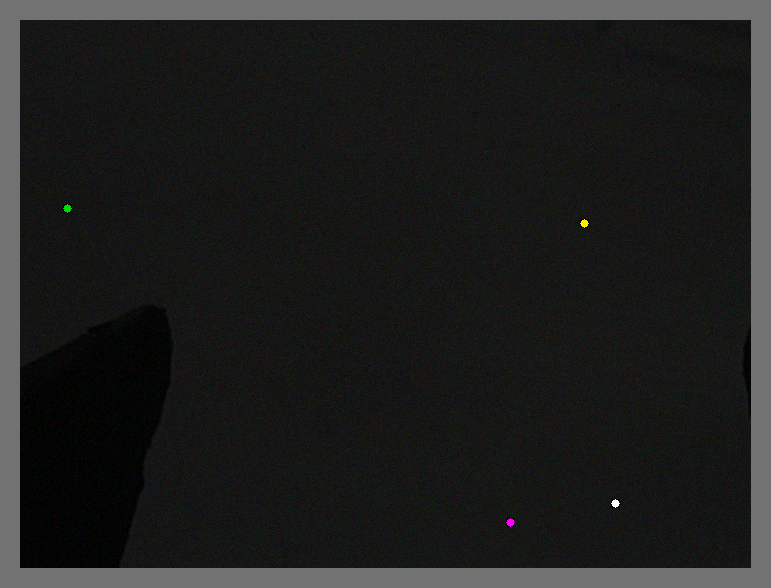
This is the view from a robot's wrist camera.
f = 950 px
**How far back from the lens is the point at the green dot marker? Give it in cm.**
37.4

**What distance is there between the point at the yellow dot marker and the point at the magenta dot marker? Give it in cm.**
12.0

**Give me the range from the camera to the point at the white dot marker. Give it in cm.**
36.0

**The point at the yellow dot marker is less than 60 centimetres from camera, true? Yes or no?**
yes

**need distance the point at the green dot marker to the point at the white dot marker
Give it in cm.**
23.6

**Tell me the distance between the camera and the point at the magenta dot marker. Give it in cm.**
35.8

